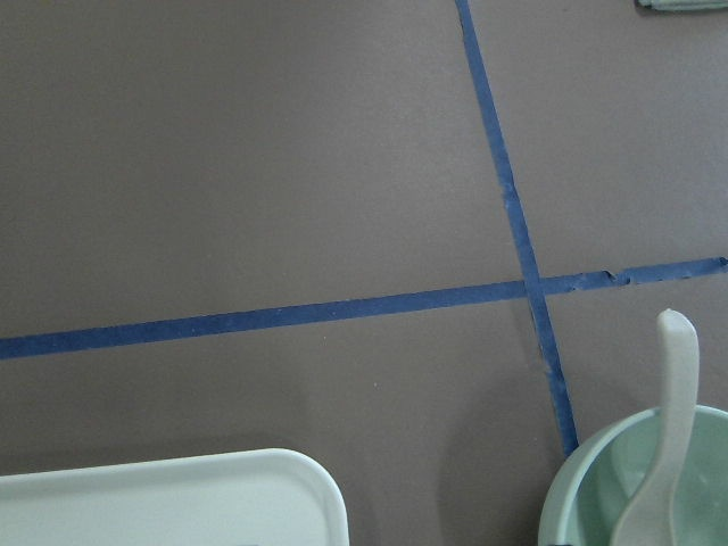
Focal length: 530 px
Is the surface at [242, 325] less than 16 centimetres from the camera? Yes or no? no
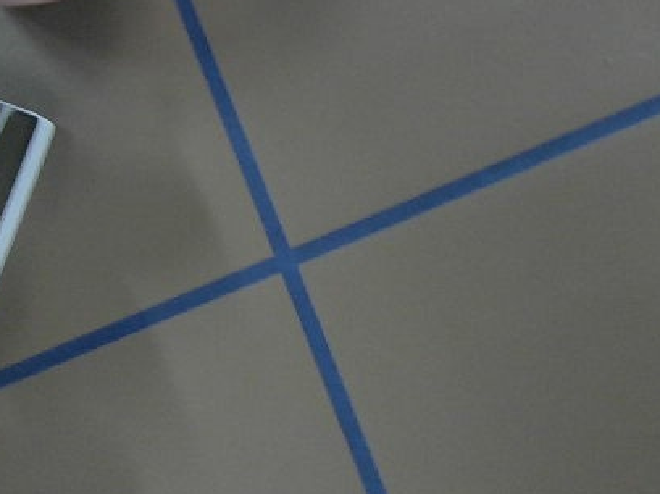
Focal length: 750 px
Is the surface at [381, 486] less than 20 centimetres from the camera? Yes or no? no
